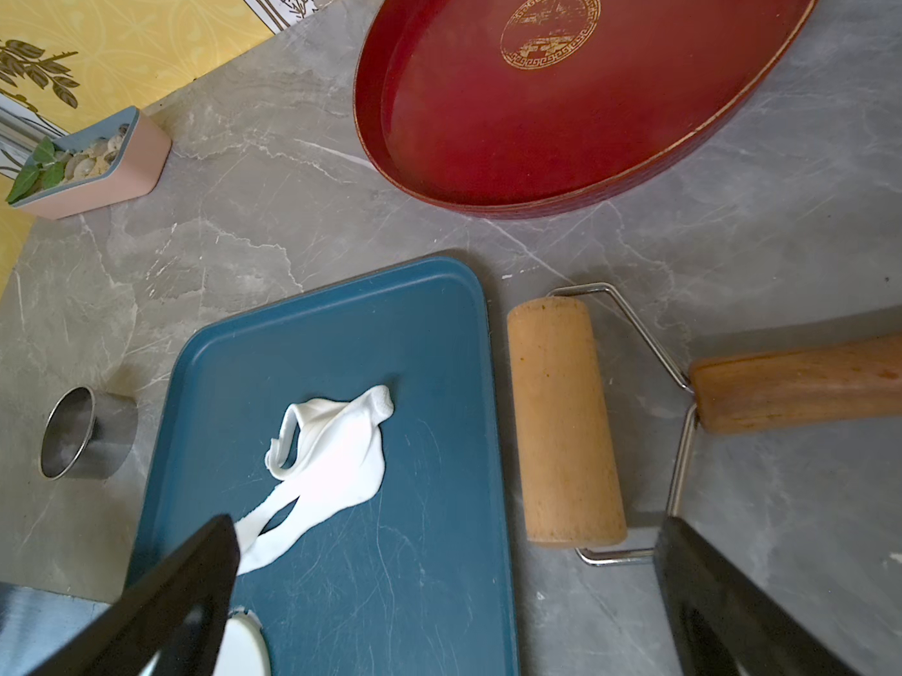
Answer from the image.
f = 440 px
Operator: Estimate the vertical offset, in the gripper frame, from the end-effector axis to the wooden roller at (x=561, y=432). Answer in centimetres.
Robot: down 3.9 centimetres
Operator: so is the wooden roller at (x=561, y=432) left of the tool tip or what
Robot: no
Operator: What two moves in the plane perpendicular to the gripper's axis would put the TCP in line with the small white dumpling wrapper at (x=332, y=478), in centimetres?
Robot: left 6.2 centimetres, then down 11.3 centimetres
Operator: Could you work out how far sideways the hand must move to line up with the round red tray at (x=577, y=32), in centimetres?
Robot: right 9.1 centimetres
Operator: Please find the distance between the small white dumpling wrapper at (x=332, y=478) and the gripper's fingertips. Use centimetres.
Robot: 17.3 centimetres
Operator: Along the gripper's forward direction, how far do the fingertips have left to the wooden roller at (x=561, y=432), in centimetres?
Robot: 7.3 centimetres
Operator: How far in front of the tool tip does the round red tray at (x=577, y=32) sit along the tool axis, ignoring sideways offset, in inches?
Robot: 10.8 inches
